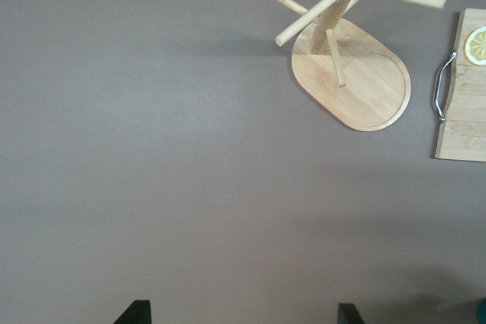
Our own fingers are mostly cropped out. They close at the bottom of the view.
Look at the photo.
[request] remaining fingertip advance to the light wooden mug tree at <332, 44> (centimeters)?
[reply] 26.0 centimeters
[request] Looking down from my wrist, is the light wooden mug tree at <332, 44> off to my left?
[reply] no
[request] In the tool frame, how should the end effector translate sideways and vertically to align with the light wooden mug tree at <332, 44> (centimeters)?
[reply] right by 9.6 centimeters, up by 23.8 centimeters
